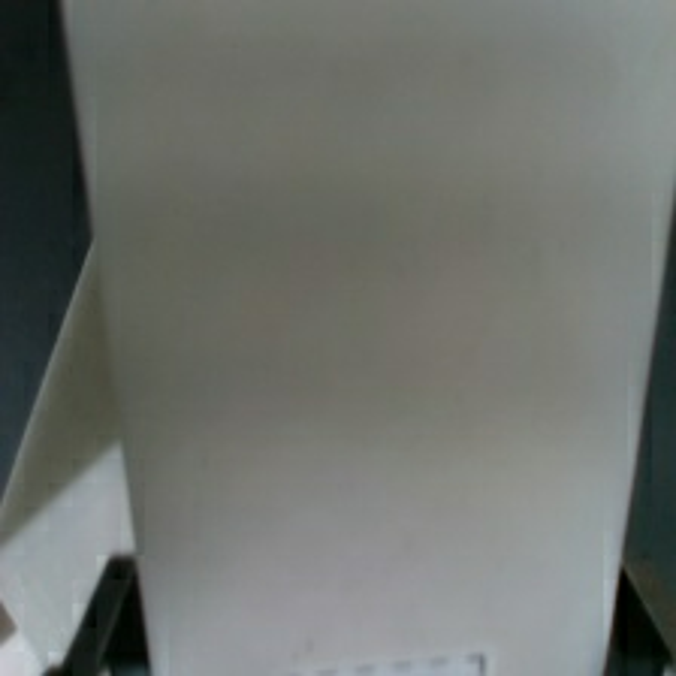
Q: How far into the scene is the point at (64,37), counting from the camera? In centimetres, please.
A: roughly 18.4 centimetres
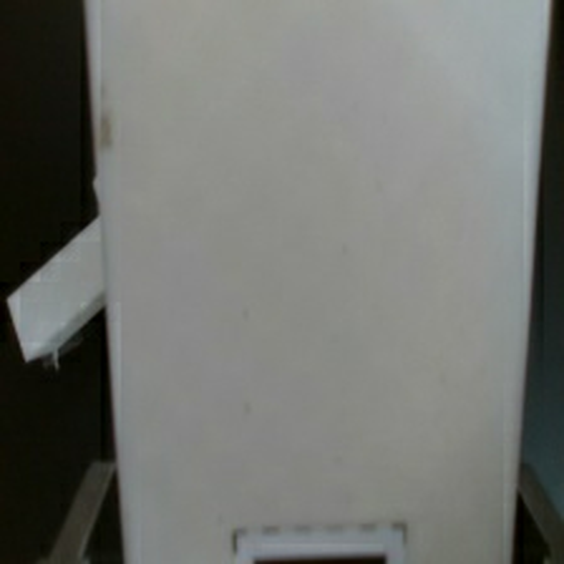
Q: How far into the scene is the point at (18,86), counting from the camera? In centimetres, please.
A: roughly 22.9 centimetres
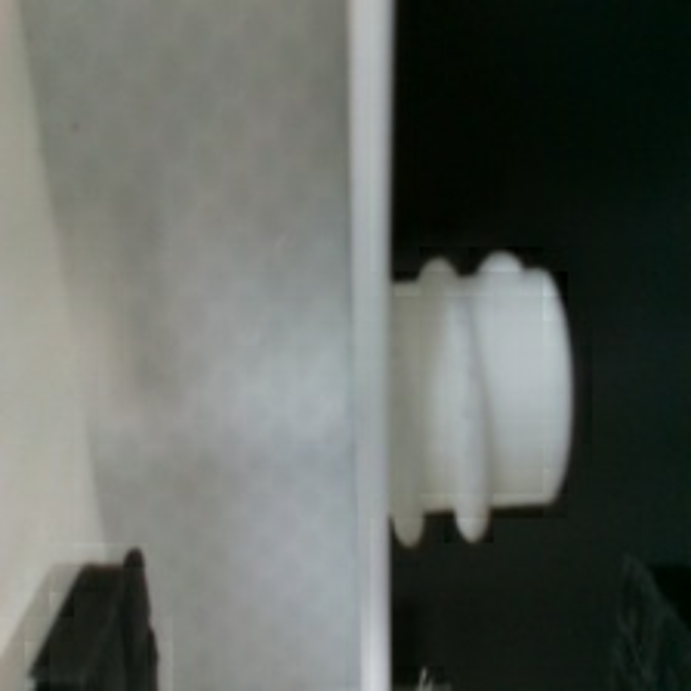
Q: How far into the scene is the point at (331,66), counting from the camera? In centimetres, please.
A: roughly 9.3 centimetres
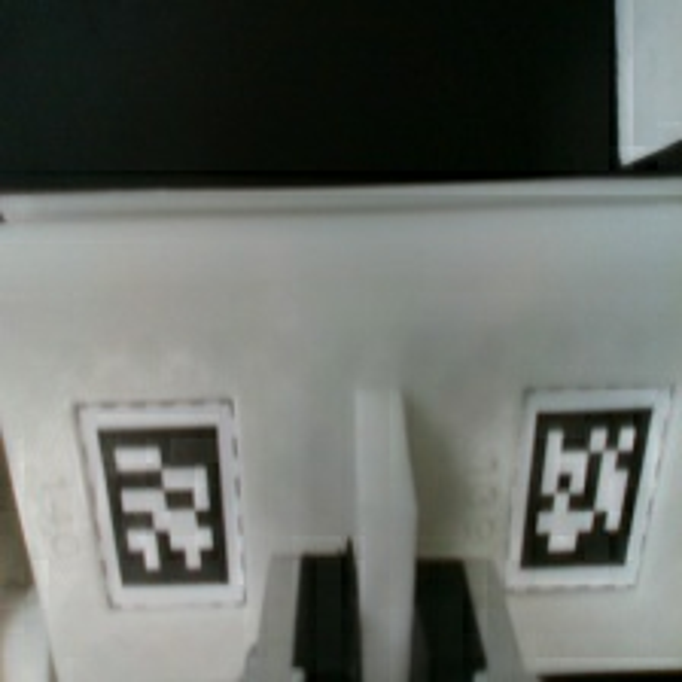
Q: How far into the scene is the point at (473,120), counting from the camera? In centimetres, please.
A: roughly 12.3 centimetres
